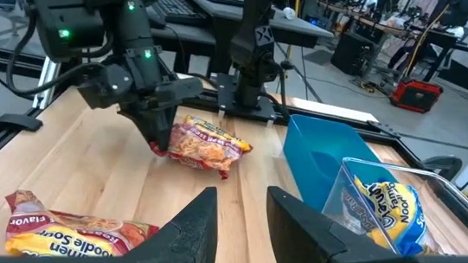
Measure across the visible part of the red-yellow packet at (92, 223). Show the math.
True span ≈ 13.7 cm
Edge pixels: (9, 222), (151, 225)
Apparent span = √((151 − 9)² + (225 − 222)²) = 142 px
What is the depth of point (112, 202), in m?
0.34
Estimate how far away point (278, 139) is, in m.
0.56
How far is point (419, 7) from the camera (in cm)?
376.4
